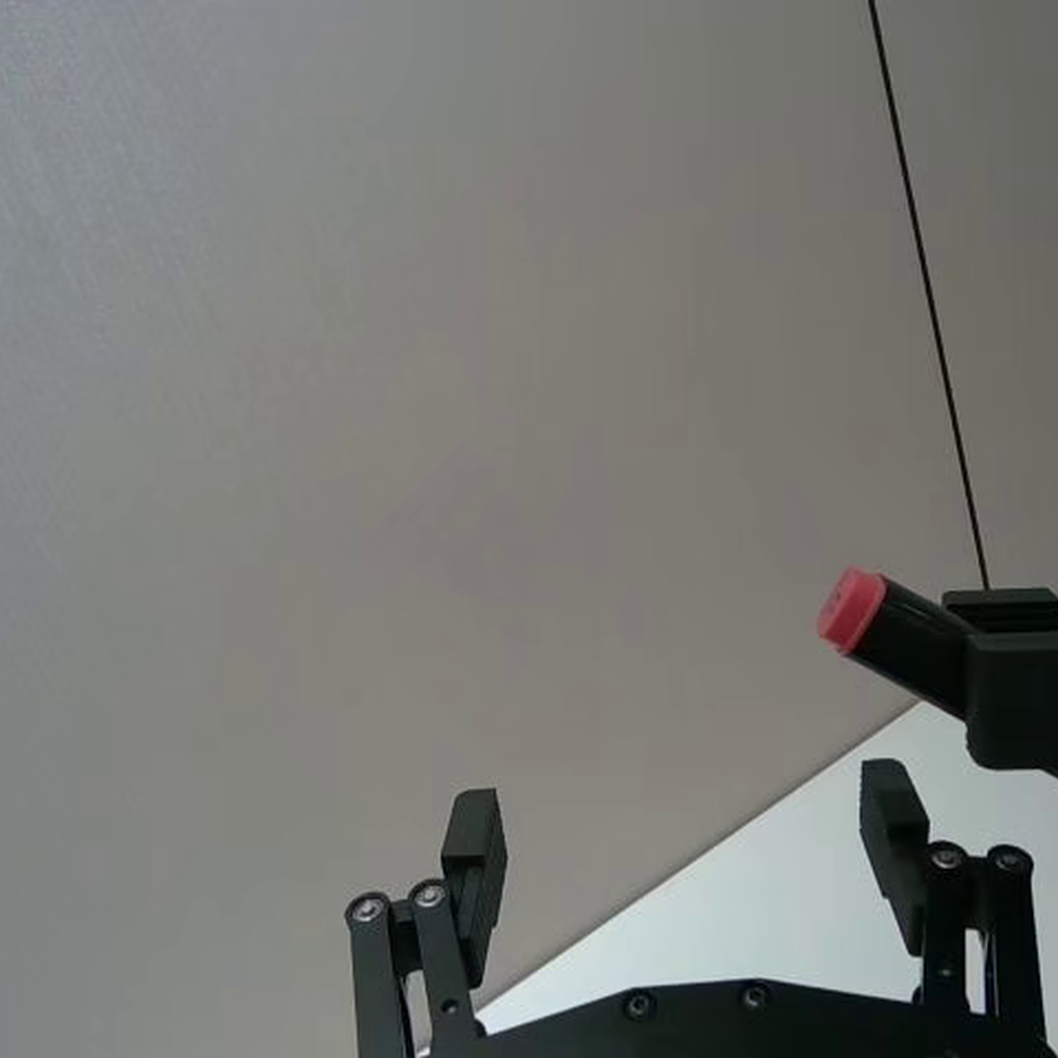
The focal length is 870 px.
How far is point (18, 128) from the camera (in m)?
0.258
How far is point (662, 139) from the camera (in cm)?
36.8
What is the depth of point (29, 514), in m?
0.270
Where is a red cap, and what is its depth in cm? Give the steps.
Pixel: (860, 589)
Endpoints: (831, 640), (871, 574)
Apparent span = sqrt((871 - 831)^2 + (640 - 574)^2) = 77 px
Real span ≈ 1.2 cm
Distance = focal length * real span / apparent span = 870 * 1.2 / 77 = 13.6 cm
